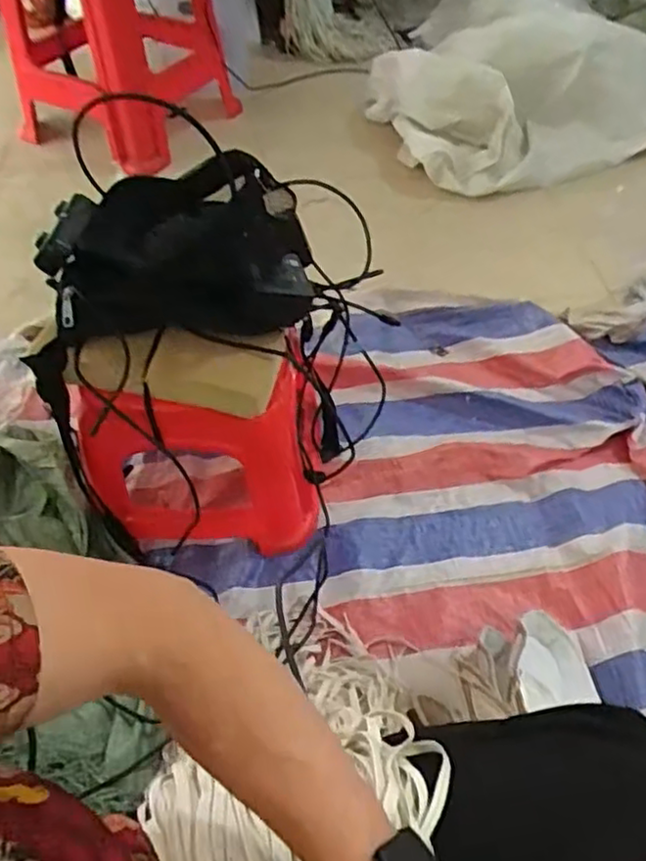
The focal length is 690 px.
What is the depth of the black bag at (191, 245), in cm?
76.1
